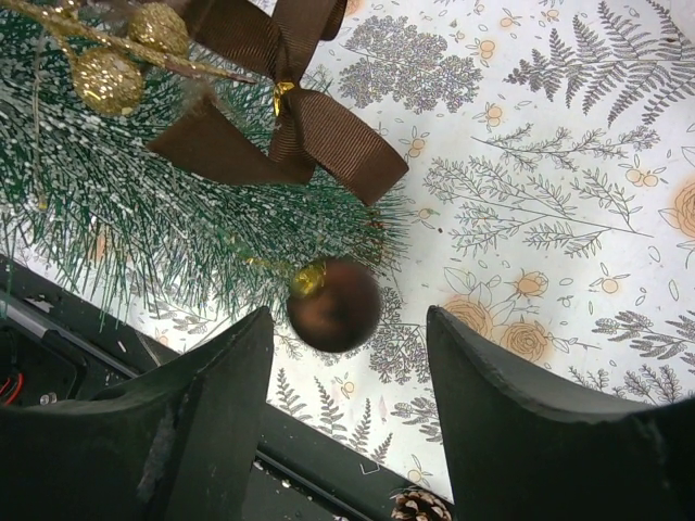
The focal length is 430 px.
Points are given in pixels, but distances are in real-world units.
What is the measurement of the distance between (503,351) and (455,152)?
25.1 centimetres

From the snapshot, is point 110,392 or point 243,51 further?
point 243,51

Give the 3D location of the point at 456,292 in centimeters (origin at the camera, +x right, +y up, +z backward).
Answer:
(7.4, -1.9, -30.2)

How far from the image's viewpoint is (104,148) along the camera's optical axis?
0.407ft

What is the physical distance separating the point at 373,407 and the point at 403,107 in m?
0.236

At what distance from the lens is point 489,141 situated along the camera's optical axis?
0.318 m

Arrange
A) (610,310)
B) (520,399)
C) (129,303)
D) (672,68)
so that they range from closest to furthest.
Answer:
(520,399)
(610,310)
(672,68)
(129,303)

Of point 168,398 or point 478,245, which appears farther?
point 478,245

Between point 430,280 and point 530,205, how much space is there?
8.8 cm

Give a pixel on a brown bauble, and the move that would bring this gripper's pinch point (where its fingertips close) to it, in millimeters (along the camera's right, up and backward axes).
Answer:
(333, 305), offset (-6, 1, -46)

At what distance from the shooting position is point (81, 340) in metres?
0.403

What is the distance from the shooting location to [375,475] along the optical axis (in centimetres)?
29.4

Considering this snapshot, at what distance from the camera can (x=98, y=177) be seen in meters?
0.130

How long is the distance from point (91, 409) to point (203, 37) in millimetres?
111

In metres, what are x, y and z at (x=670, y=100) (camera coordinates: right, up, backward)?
(0.216, 0.112, -0.285)

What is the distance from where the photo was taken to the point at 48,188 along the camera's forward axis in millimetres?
128

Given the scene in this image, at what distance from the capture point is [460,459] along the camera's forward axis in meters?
0.104

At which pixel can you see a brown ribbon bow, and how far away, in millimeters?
[285,103], 143 millimeters

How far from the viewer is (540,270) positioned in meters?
0.288
